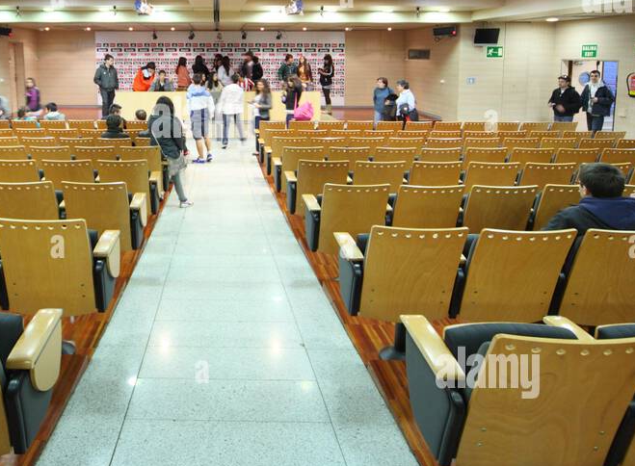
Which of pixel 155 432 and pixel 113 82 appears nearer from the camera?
pixel 155 432

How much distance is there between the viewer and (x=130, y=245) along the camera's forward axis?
4366 millimetres

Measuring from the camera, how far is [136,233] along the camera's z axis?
14.4 ft

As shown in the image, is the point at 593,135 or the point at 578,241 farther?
the point at 593,135

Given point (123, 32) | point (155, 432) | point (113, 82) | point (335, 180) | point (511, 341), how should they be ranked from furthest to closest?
point (123, 32) > point (113, 82) > point (335, 180) > point (155, 432) > point (511, 341)

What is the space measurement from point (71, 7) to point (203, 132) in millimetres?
8246

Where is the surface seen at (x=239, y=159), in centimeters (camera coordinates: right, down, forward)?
(-159, -147, 1045)

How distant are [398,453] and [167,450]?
3.52 feet

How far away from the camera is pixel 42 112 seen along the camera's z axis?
45.0ft

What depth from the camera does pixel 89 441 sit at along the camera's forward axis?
2.55m

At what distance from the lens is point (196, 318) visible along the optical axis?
390cm

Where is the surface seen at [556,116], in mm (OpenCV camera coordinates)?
(5237, -2766, 13479)

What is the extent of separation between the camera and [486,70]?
17605 mm

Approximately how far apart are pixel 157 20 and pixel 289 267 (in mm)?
13733

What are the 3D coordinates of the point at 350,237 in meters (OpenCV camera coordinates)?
(0.17, 0.01, 3.65)

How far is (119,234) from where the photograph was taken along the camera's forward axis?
3.48 meters

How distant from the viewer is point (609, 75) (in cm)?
1550

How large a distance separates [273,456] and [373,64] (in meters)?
20.8

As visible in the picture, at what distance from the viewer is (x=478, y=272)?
3.38 m

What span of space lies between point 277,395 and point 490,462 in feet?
4.01

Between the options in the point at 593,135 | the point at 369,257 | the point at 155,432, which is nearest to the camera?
the point at 155,432

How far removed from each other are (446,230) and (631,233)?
3.20ft

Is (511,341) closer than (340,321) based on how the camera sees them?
Yes
